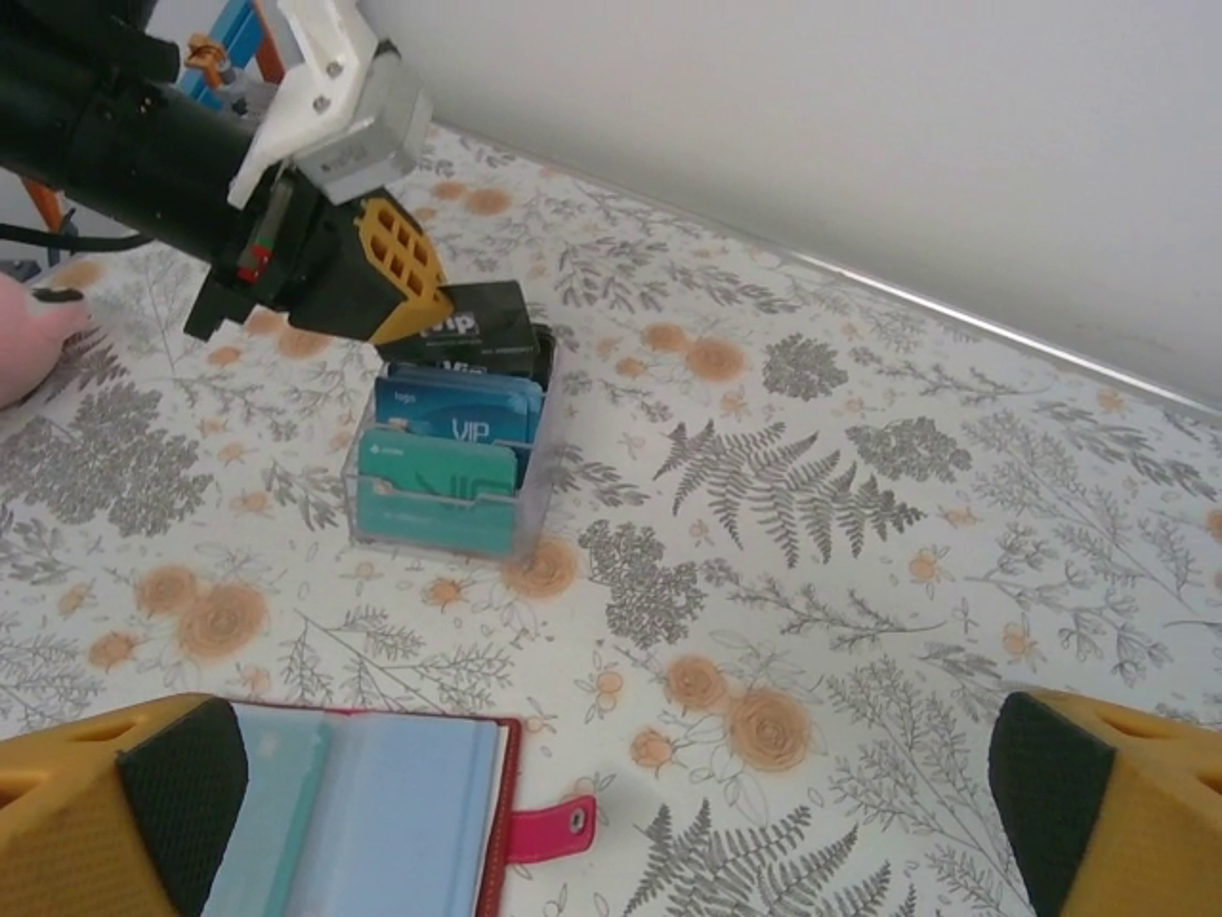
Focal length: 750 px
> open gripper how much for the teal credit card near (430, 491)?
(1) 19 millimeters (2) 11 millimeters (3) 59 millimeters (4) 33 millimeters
3
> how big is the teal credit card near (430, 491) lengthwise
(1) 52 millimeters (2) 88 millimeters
2
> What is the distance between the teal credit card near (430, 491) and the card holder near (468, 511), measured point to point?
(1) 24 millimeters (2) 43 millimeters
1
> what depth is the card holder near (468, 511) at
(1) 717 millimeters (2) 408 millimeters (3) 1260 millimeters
2
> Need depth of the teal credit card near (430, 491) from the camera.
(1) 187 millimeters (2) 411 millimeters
2
